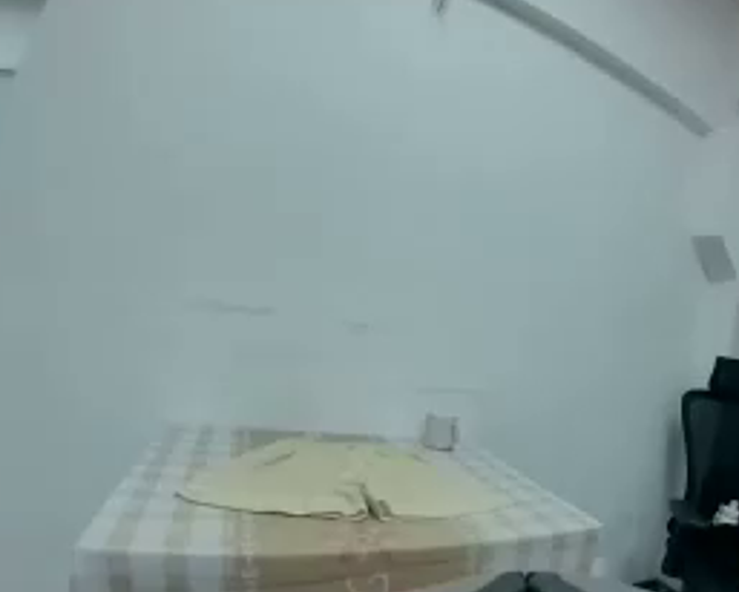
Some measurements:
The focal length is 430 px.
(1) What distance separates the point at <470, 308> from the camera in centimetres? Return JSON.
Solution: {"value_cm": 121.2}
(2) Need depth of the point at <714, 56> from the camera. Use centimetres. Return JSON.
Solution: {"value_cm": 144.3}
(3) What is the direct line distance between the point at <122, 466> and the point at <714, 56> in centimetres? Return JSON.
Solution: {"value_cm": 259.1}
